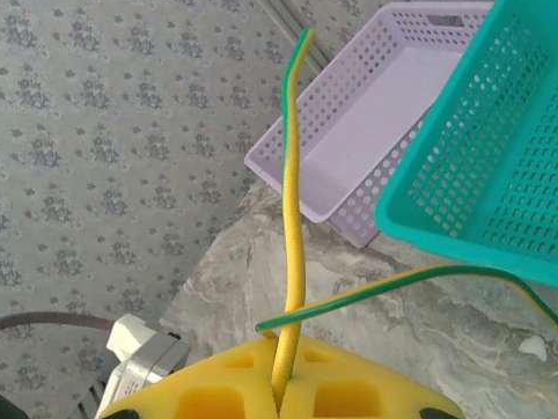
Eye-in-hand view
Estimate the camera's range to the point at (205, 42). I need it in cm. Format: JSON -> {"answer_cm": 77.5}
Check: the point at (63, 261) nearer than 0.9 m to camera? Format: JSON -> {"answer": true}
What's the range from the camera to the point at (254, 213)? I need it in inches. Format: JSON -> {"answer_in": 29.4}
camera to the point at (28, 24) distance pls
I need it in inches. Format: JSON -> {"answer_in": 24.4}
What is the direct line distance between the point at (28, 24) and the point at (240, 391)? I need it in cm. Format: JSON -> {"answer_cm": 71.2}
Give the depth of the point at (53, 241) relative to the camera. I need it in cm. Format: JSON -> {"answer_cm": 68.9}
